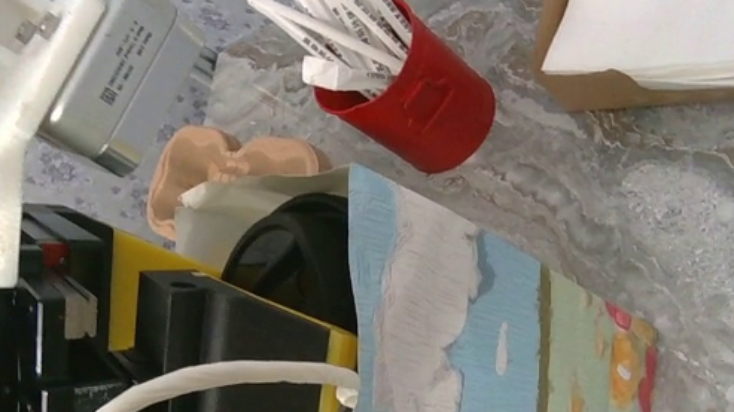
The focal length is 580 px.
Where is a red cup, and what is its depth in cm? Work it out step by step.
Position in the image: (435, 113)
Opposite edges: (376, 141), (453, 52)
Apparent span = sqrt((453 - 376)^2 + (141 - 52)^2) = 118 px
Real span: about 8.5 cm
Distance = focal length * real span / apparent span = 580 * 8.5 / 118 = 41.8 cm
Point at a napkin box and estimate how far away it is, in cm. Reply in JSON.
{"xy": [596, 91], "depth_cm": 37.8}
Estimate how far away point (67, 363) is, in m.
0.13
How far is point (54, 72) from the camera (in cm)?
12.7
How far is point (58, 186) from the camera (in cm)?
75.6
